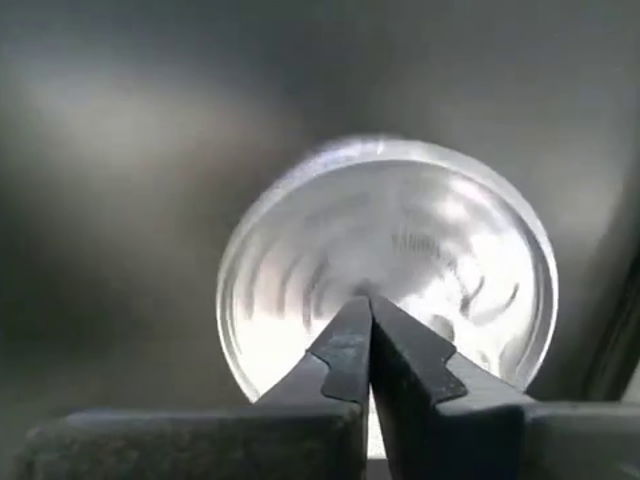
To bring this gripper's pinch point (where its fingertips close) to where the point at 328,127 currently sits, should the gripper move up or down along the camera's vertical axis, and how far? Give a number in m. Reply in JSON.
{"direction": "up", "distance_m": 0.054}

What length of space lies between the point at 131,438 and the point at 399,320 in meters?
0.062

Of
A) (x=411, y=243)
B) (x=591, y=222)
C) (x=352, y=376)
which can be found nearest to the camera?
(x=352, y=376)

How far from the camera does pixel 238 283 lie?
128 millimetres

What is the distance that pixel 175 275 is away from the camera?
0.489ft

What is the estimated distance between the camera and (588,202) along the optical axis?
14.1 cm

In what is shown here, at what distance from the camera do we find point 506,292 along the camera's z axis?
0.121 m

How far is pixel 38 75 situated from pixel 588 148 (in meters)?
0.170

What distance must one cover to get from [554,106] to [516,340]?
2.88 inches

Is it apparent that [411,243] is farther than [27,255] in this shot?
No

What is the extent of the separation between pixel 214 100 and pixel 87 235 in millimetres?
61

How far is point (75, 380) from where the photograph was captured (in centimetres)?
16.2

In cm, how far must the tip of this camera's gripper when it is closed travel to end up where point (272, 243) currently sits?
3.6

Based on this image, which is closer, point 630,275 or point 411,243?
point 411,243

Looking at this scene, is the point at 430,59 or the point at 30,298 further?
the point at 30,298

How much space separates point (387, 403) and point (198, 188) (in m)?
0.090

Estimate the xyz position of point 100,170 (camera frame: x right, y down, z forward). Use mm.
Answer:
(-69, -22, 137)

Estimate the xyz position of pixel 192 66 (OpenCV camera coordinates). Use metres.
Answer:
(-0.037, -0.051, 0.128)

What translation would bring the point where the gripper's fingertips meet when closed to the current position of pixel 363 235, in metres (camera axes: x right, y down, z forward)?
(-0.001, -0.020, 0.010)

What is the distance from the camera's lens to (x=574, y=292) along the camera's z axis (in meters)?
0.151

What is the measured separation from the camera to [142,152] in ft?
0.446

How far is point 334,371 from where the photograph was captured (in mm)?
67

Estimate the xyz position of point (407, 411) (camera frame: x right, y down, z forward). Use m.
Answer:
(0.014, 0.028, 0.071)

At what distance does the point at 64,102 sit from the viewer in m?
0.131

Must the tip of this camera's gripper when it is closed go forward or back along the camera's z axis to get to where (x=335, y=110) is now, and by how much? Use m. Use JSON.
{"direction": "forward", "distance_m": 0.024}

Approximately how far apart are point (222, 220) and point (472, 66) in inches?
3.60

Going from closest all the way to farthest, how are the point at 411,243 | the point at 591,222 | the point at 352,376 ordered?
1. the point at 352,376
2. the point at 411,243
3. the point at 591,222
